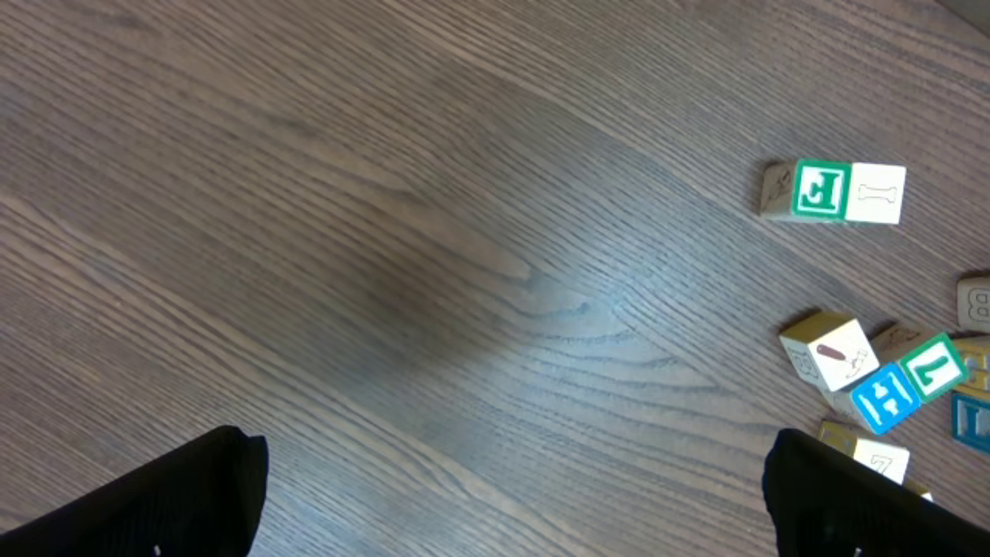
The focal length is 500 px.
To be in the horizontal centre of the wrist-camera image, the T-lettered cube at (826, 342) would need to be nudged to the left.
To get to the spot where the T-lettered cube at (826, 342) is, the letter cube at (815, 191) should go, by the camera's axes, 1.0 centimeters right, 8.1 centimeters down and 0.7 centimeters forward.
